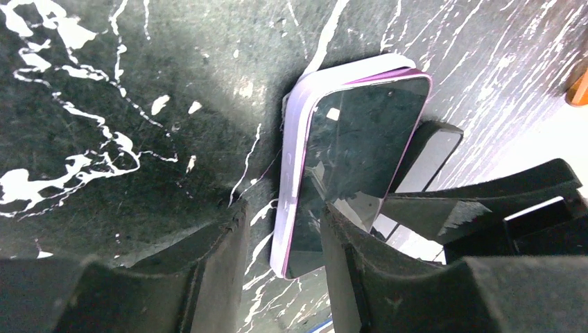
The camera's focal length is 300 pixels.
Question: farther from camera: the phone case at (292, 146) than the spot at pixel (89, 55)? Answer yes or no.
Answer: yes

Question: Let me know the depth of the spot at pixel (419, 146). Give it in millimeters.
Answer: around 225mm

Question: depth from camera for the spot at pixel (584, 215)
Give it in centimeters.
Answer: around 17.6cm

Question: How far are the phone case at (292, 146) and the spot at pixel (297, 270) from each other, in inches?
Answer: around 4.4in

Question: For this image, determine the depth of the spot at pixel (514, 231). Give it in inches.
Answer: around 8.0in

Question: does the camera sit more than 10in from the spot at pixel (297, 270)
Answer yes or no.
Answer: no

